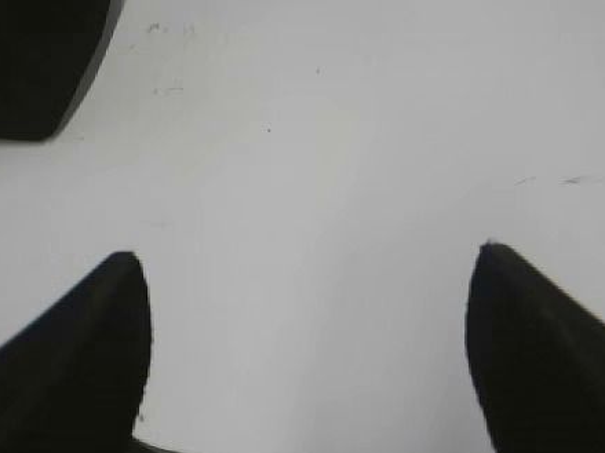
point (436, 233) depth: 365mm
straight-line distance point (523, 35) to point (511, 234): 144mm
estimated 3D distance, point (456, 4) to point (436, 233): 171mm
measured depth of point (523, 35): 424mm
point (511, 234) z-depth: 362mm
